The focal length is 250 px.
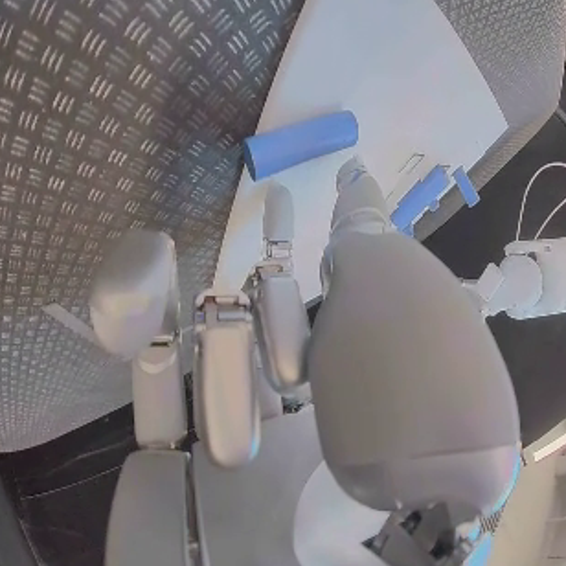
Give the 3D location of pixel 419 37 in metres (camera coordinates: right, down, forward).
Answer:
(0.063, -0.095, 0.084)

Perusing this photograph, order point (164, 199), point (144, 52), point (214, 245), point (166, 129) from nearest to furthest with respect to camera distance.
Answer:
point (144, 52)
point (166, 129)
point (164, 199)
point (214, 245)

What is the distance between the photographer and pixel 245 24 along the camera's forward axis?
64mm

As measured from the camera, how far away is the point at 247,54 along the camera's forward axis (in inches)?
2.88

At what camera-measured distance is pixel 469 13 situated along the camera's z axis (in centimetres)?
7.6

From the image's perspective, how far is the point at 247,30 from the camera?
66 millimetres

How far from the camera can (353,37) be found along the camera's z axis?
0.078 meters

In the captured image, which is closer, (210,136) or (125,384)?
(210,136)

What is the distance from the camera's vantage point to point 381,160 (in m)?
0.161

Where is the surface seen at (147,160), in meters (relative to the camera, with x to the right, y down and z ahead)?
(-0.057, -0.039, 0.091)

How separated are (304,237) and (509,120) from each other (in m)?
0.326

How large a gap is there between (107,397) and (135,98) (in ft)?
1.247

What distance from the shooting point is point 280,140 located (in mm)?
101

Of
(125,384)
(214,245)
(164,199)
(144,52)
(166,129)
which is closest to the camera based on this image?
(144,52)

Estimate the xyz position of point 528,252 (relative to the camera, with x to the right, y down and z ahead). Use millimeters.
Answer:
(386, -33, 269)

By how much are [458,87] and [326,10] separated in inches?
5.06

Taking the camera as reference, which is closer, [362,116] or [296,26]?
[296,26]

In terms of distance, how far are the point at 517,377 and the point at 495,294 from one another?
0.889 metres

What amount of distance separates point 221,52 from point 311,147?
2.04 inches

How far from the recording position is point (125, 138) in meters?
0.078

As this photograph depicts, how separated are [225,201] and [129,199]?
0.167ft

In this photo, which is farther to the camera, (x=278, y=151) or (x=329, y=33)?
(x=278, y=151)

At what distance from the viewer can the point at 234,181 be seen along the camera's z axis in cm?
12.5
